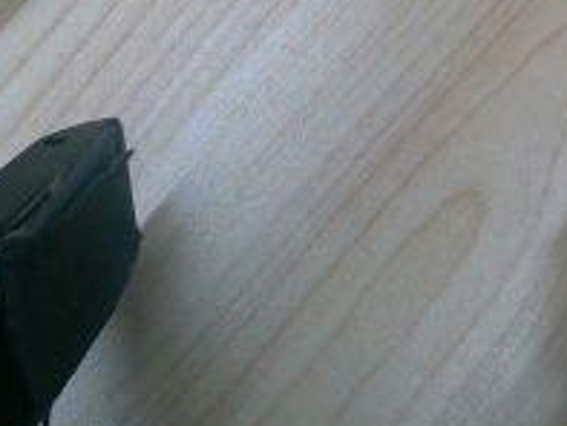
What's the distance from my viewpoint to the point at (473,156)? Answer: 10 cm.
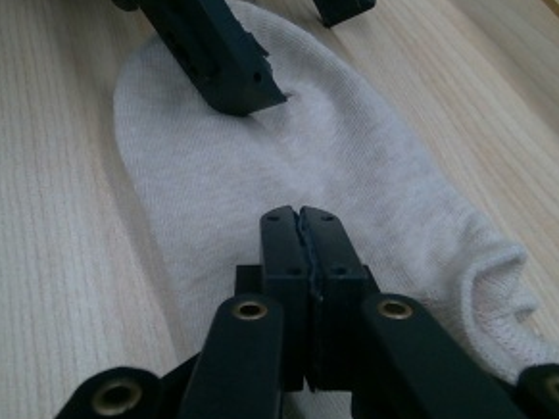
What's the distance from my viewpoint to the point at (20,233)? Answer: 11 cm.
